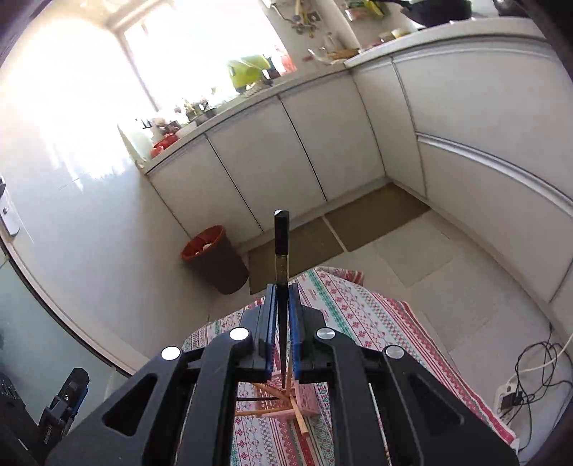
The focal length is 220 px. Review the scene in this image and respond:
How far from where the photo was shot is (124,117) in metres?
0.894

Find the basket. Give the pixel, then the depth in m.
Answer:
[304, 398], 0.281 m

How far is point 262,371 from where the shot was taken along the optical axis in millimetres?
66

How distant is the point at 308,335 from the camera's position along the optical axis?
0.080m

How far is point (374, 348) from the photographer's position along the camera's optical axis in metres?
0.357

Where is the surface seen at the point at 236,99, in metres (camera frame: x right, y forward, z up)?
(-0.325, 1.305, 0.958)

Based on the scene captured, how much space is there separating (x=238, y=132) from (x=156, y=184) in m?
0.522

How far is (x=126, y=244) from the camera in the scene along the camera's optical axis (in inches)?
27.68

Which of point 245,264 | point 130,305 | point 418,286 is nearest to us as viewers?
point 130,305

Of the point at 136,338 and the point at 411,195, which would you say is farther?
the point at 411,195

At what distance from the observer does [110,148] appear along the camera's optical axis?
74.6 cm

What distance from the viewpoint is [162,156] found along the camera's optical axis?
0.951 m

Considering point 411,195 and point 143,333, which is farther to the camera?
point 411,195

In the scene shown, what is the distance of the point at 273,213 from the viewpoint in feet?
4.007

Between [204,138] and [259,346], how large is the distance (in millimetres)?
1088

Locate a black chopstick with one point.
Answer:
(282, 243)

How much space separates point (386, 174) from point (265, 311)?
1303 millimetres

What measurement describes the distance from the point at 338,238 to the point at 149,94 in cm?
177.0

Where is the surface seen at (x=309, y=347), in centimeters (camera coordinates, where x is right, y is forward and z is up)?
(1.0, 7.4, -4.1)
